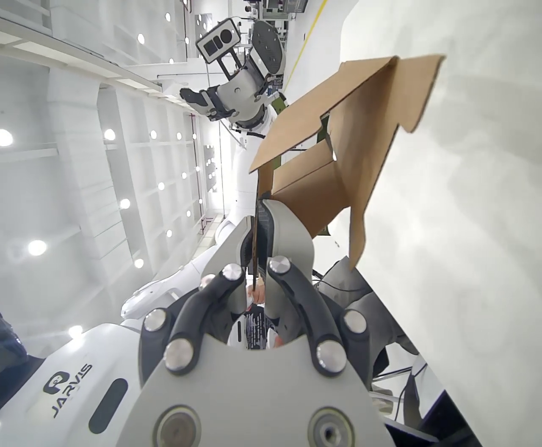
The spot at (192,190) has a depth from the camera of 21ft.
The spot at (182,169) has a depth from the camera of 19ft.
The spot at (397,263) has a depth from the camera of 1ft.
